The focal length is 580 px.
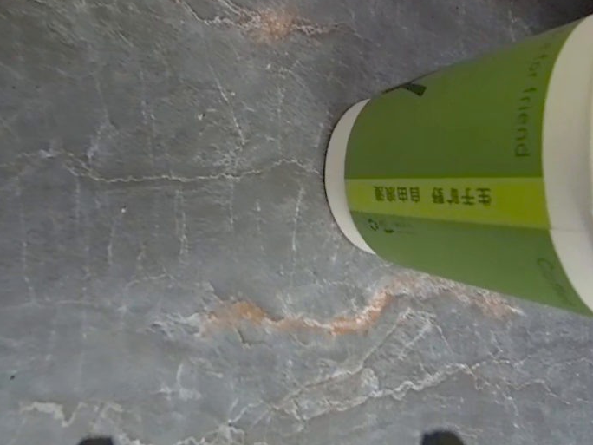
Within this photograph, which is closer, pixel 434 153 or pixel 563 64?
pixel 563 64

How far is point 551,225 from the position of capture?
5.79 inches

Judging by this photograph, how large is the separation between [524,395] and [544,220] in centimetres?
18.3

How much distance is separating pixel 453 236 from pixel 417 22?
119mm

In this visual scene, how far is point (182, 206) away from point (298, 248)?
5.0cm

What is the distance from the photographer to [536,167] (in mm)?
147

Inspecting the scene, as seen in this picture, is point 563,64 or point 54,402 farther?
point 54,402

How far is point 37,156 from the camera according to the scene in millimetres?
166

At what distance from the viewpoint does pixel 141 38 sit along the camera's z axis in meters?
0.183

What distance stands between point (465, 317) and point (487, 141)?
0.448 ft

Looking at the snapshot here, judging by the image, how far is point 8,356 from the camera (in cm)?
16.5

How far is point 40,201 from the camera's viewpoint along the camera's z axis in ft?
0.550

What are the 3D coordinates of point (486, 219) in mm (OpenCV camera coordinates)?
(51, -2, 163)

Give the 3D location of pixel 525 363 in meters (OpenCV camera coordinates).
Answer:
(0.111, 0.062, 0.306)

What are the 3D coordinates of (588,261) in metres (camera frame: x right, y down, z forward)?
(0.067, 0.007, 0.143)

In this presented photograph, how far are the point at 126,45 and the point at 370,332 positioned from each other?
14.2 cm

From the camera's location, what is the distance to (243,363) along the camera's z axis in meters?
0.211

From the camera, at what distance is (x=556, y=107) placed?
144mm

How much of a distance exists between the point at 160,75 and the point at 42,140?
43 millimetres

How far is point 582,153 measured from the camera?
0.448 ft
